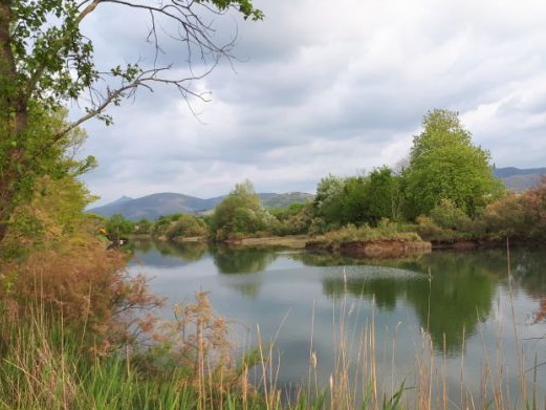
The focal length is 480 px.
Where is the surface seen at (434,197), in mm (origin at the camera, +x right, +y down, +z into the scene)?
(13661, -618, 40300)

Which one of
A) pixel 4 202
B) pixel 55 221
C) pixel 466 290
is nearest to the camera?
pixel 4 202

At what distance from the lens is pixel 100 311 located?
7893 mm

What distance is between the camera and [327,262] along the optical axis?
3054 centimetres

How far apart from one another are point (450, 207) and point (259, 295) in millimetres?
24335

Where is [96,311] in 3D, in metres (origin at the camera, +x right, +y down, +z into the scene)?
(-2.86, 1.74, 7.82)

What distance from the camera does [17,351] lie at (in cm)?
496

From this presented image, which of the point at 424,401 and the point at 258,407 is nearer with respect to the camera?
the point at 424,401

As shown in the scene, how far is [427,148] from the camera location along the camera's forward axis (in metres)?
46.3

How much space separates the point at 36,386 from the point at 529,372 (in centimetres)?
829

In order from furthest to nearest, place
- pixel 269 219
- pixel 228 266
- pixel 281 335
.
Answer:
pixel 269 219 → pixel 228 266 → pixel 281 335

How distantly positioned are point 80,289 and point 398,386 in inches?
207

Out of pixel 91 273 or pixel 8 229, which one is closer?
pixel 8 229

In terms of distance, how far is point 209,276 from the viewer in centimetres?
2571

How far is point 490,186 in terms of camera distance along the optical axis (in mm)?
40886

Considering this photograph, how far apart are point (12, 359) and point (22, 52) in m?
3.16

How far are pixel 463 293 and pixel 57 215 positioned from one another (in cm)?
1495

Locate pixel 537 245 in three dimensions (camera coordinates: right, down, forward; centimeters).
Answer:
(1865, 289, 3358)

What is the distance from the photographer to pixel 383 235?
3632 cm

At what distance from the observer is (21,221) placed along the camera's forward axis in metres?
4.28

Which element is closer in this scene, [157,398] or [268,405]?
[268,405]

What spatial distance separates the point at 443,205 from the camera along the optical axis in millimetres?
38086

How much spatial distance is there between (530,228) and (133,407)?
114 feet
